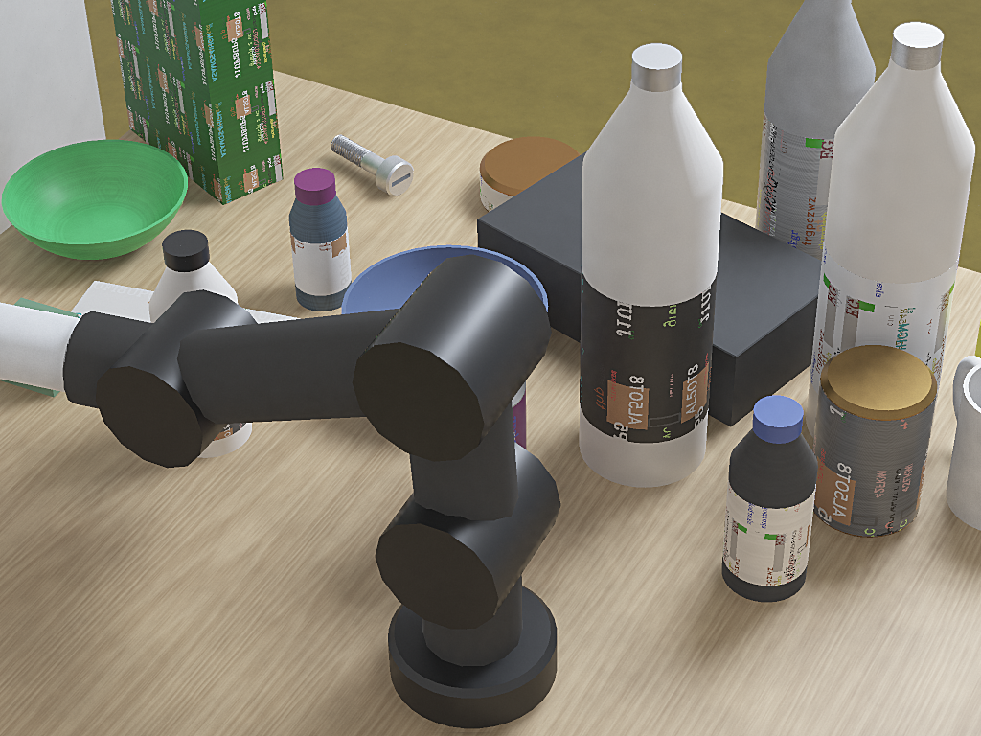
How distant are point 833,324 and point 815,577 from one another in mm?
168

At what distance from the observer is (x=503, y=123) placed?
3333 mm

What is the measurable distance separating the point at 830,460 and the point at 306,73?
2.24m

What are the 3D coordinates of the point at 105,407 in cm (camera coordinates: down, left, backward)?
(2.5, 24.2, -131.6)

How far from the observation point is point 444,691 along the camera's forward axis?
124.1 centimetres

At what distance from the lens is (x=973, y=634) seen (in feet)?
4.31

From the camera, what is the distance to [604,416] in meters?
1.40

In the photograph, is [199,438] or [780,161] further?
[780,161]

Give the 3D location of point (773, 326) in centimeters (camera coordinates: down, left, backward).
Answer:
(-2.9, -19.6, -145.4)

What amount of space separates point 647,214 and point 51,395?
483mm

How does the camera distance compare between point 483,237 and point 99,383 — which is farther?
point 483,237

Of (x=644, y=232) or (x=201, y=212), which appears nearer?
(x=644, y=232)

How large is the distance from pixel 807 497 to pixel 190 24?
62.8 centimetres

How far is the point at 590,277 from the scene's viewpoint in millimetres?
1340

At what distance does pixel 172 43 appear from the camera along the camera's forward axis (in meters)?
1.64

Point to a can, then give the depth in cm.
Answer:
(872,439), 132.3 cm

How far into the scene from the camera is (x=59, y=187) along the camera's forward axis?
1686 millimetres

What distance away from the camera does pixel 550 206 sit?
157.1cm
